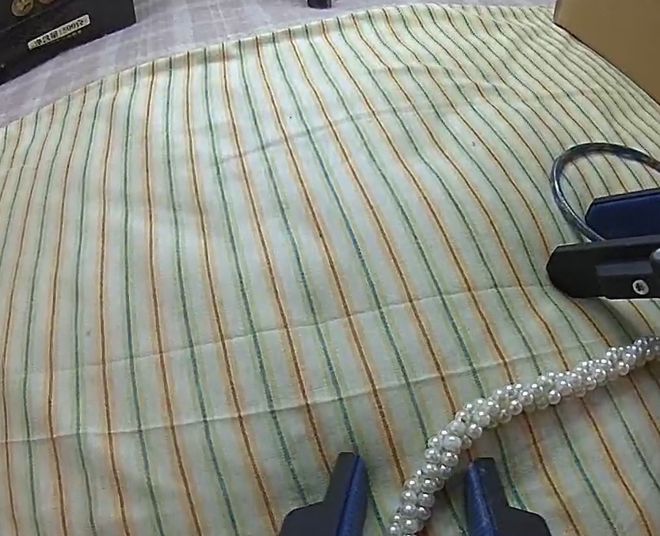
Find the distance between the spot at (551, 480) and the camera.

10.5 cm

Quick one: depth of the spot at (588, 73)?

22.9 cm

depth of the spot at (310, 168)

17.8 cm

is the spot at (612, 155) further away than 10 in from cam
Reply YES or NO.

NO

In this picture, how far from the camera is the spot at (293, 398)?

12.3 cm

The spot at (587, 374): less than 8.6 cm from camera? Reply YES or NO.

NO

